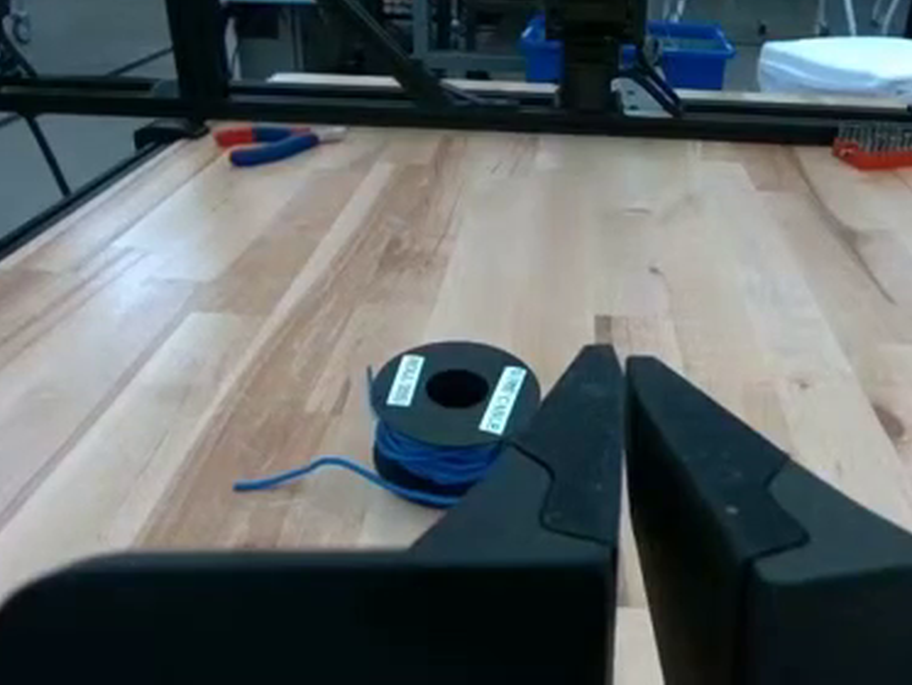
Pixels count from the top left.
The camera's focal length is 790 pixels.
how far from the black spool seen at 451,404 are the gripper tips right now Around 0.230 m.
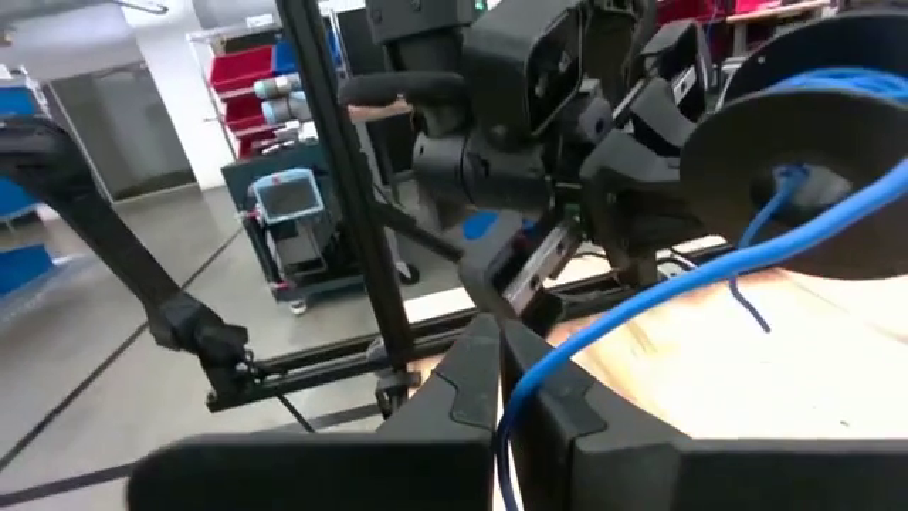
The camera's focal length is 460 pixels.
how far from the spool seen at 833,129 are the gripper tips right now Around 0.087 m.
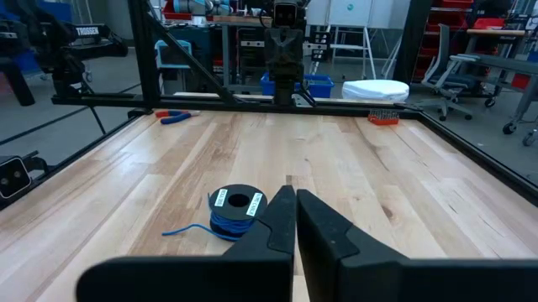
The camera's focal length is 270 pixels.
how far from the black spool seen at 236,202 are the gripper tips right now Around 0.229 m.
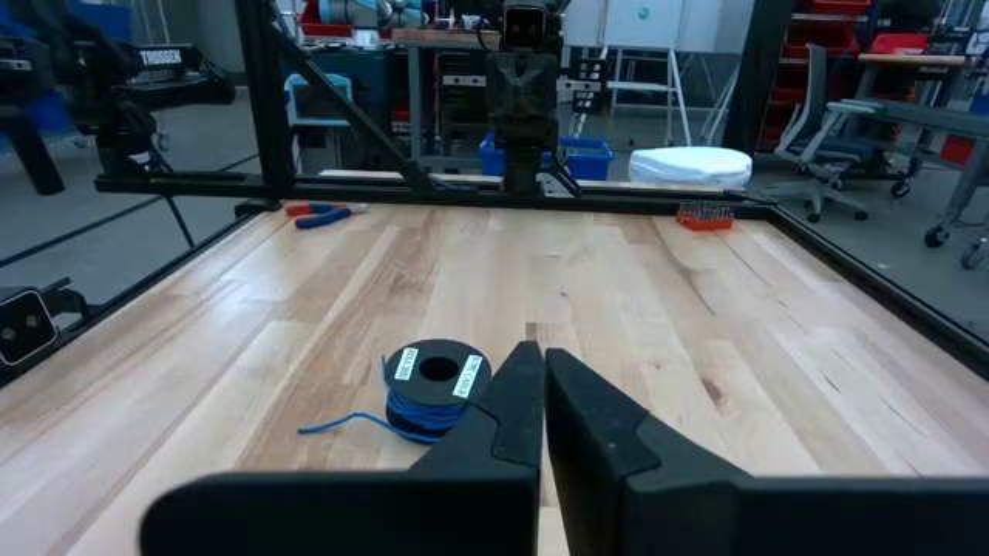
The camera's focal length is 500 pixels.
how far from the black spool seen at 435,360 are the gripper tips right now Around 0.226 m.
